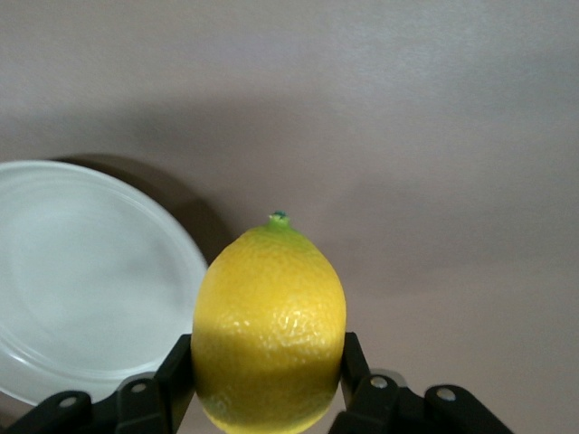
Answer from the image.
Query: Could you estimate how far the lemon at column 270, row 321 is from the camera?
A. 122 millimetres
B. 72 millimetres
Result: A.
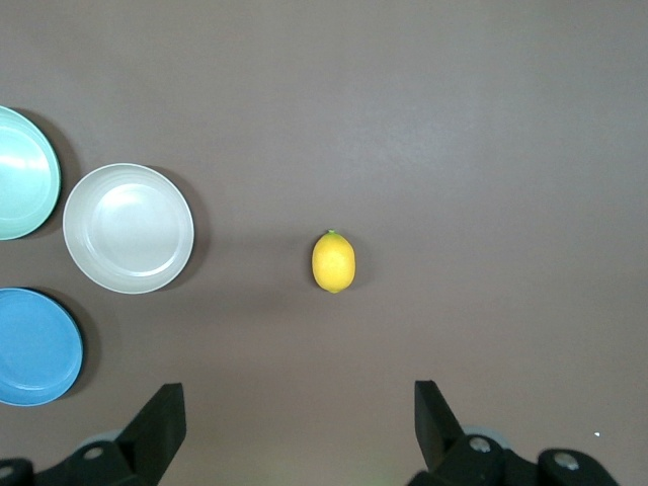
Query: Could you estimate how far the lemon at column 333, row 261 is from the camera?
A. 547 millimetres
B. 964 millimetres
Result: A.
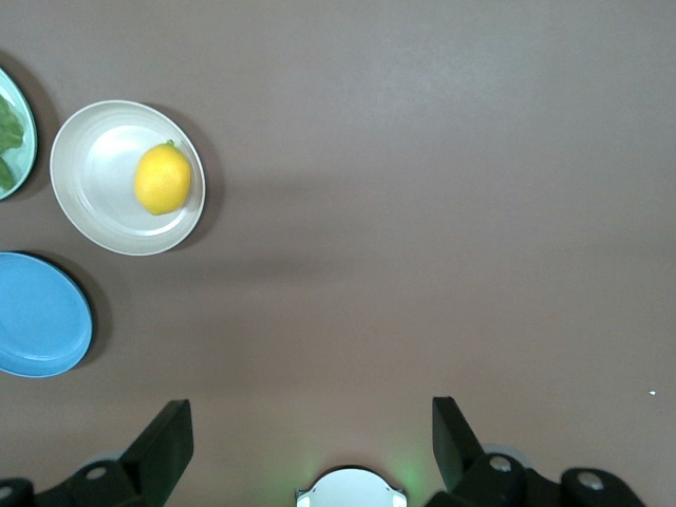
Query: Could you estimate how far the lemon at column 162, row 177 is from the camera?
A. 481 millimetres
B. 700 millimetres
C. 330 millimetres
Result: A.
